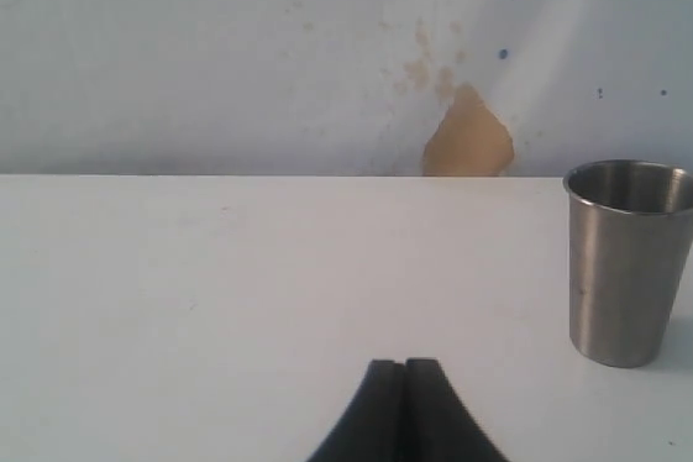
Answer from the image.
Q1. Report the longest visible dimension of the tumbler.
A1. 0.137m

